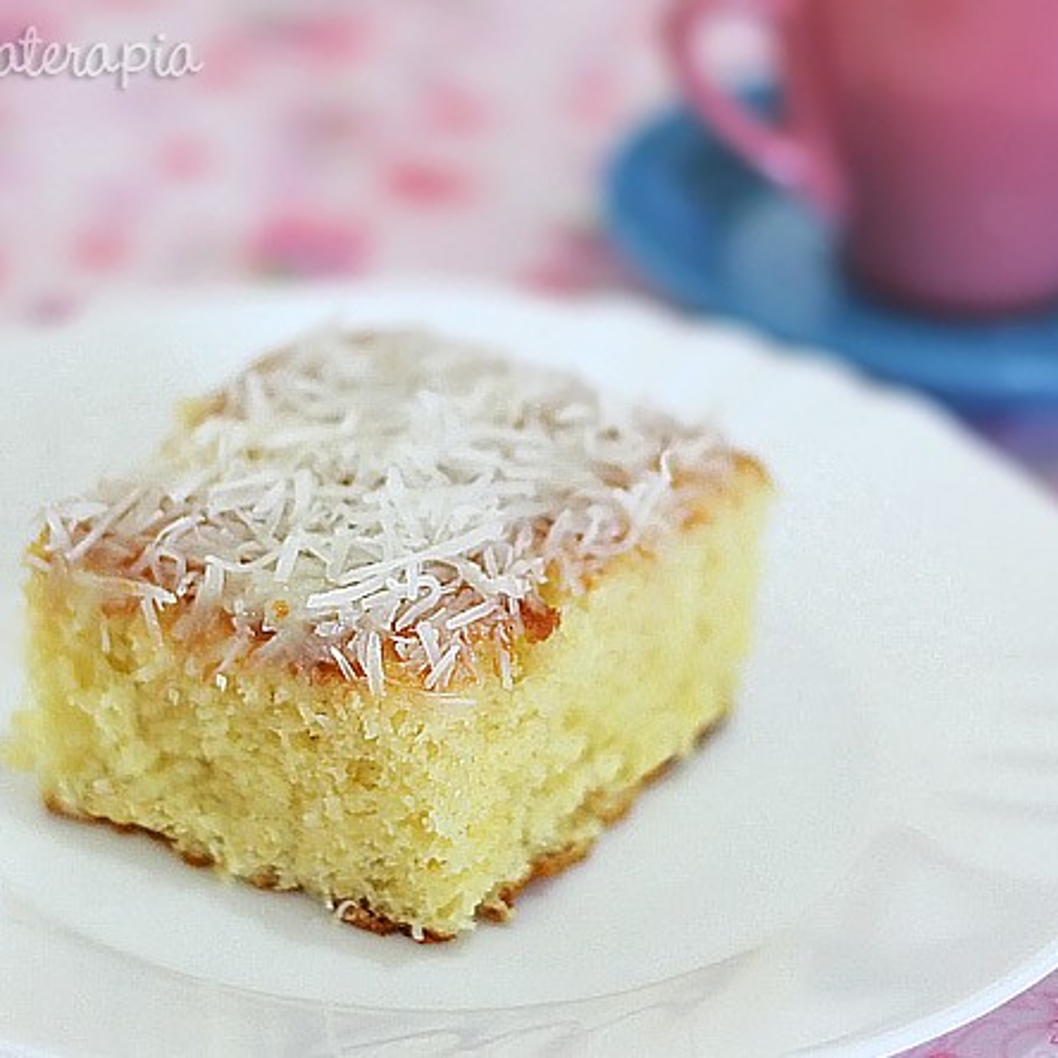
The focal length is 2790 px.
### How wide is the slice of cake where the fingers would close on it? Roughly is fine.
Something like 73 millimetres.

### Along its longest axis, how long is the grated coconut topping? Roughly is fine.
close to 84 millimetres

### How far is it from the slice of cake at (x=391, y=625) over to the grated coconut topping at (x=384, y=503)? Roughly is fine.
Best guess: 21 millimetres.

